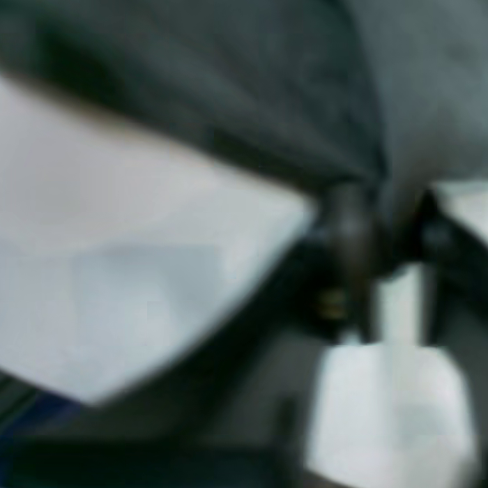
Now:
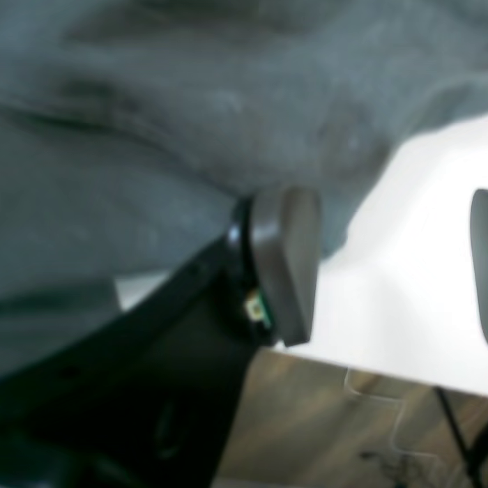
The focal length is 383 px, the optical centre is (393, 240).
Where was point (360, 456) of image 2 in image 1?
out of view
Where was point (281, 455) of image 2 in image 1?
out of view
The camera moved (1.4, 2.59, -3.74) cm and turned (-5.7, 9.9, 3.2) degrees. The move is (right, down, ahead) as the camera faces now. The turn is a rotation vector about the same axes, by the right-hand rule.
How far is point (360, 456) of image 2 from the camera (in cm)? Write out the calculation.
In image 1: out of view, so can't triangulate
Depth by eye ≈ 127.7 cm
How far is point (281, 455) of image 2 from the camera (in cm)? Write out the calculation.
In image 1: out of view, so can't triangulate
Depth by eye ≈ 121.7 cm
